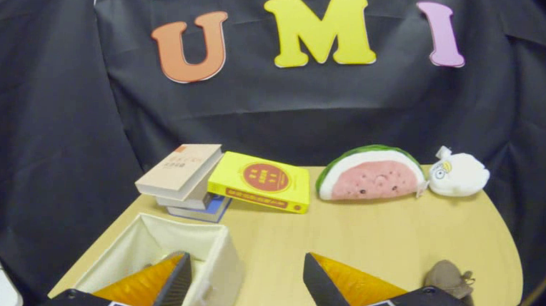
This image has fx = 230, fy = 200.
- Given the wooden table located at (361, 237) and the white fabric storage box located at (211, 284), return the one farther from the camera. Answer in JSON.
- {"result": "wooden table"}
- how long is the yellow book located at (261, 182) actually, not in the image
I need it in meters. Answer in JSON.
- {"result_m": 0.271}
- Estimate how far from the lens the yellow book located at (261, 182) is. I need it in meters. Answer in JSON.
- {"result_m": 0.613}
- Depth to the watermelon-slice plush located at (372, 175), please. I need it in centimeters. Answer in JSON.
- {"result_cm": 52.5}
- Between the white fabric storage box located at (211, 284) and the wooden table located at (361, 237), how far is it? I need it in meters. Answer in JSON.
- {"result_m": 0.358}
